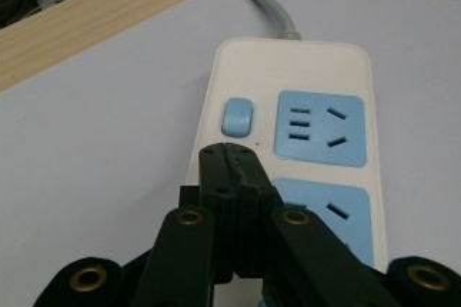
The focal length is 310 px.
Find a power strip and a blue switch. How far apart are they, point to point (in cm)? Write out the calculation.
Power strip: at (299, 76), depth ≈ 13.8 cm
Blue switch: at (239, 117), depth ≈ 12.8 cm
Gap across the image ≈ 3.5 cm
Depth gap = 13.8 - 12.8 = 1.0 cm
Distance = √(gap across the image² + depth gap²) = √(3.5² + 1.0²) = 3.6 cm
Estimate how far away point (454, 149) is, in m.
0.147
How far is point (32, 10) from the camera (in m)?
1.235
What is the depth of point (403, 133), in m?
0.153
